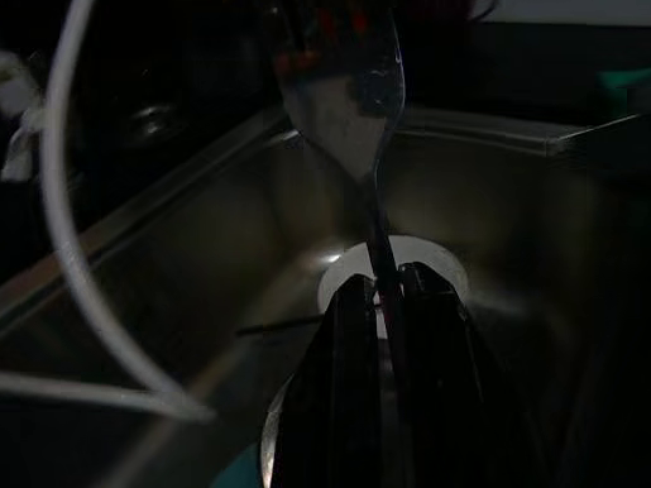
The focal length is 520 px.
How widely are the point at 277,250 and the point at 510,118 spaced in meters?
0.28

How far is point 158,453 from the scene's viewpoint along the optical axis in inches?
18.17

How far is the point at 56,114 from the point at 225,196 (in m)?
0.21

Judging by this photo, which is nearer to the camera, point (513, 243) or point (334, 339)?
point (334, 339)

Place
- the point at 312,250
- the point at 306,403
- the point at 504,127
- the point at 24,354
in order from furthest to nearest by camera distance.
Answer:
the point at 312,250
the point at 504,127
the point at 24,354
the point at 306,403

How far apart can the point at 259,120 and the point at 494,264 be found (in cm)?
28.8

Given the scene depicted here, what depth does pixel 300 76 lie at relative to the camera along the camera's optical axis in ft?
0.36

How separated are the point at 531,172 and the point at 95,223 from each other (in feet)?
1.23

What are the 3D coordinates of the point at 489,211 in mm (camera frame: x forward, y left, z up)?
(506, -164, 32)

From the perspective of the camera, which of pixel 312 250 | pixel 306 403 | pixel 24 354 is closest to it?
pixel 306 403

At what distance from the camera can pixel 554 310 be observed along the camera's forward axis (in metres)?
0.49

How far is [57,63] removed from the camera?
1.009 feet

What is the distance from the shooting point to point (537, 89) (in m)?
0.47

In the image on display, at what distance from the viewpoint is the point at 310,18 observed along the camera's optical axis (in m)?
0.10

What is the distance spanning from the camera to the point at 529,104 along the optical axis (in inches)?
18.04

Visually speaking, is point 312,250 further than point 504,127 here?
Yes

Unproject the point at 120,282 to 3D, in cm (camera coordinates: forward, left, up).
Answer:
(43.1, 16.6, -3.1)

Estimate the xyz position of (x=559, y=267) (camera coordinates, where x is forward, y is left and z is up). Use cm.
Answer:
(47.1, -21.8, -2.2)

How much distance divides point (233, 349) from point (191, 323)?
57 millimetres

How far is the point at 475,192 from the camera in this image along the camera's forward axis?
1.656ft

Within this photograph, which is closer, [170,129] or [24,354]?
[24,354]

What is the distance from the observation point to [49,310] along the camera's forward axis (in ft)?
1.27

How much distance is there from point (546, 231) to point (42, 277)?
42.3 cm
